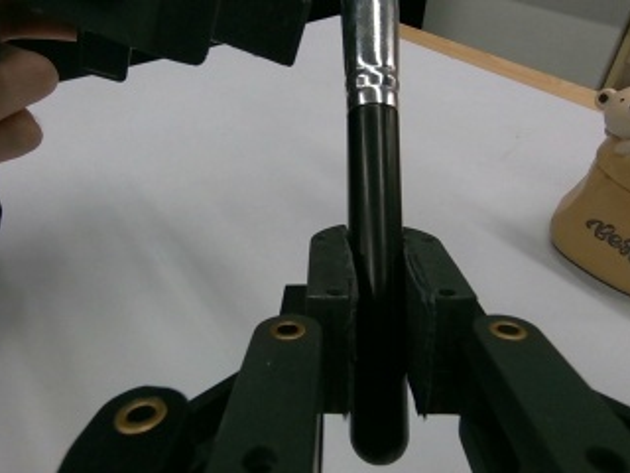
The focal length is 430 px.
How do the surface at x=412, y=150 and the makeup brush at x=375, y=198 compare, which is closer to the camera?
The makeup brush at x=375, y=198.
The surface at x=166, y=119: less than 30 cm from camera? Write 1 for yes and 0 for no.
0
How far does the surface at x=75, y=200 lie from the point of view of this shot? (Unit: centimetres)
30.4 cm, roughly.
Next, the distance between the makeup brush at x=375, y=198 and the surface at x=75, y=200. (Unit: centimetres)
About 28.7 cm apart.
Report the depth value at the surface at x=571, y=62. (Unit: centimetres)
That's 130.4 cm.
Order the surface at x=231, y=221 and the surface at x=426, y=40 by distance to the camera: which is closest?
Should be the surface at x=231, y=221.
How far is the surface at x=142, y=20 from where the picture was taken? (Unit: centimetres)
Somewhere near 8.9 cm.
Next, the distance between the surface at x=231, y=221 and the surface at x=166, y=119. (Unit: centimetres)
It comes to 16.4 cm.
